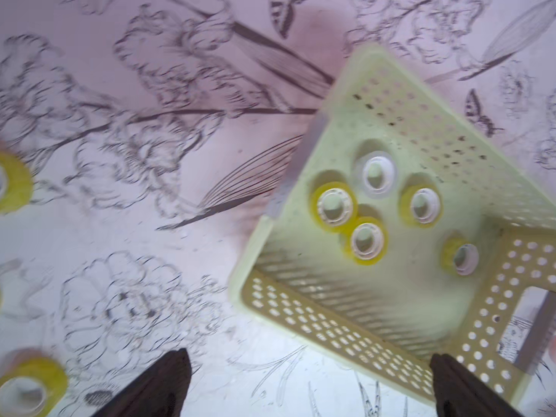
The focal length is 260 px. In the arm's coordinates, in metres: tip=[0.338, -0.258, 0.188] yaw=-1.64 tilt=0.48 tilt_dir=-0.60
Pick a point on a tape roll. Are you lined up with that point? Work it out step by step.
Tape roll: pixel (26, 393)
Where the gripper would land: (270, 265)
Offset right in the image ≈ -0.211 m
Offset up in the image ≈ -0.095 m
Image right, in the arm's axes = (cos(yaw), sin(yaw)) = (cos(-1.64), sin(-1.64)) = (-0.069, -0.998)
Image up, in the arm's axes = (-sin(yaw), cos(yaw)) = (0.998, -0.069)
Move = offset right * image right + offset up * image up = -0.211 * (-0.069, -0.998) + (-0.095) * (0.998, -0.069) = (-0.080, 0.217) m
New position = tip + move = (0.338, -0.258) + (-0.080, 0.217) = (0.258, -0.041) m
Length of the move = sqrt((-0.080)^2 + 0.217^2) = 0.231 m
Lined up (within 0.02 m)? 0.231 >= 0.02, so no
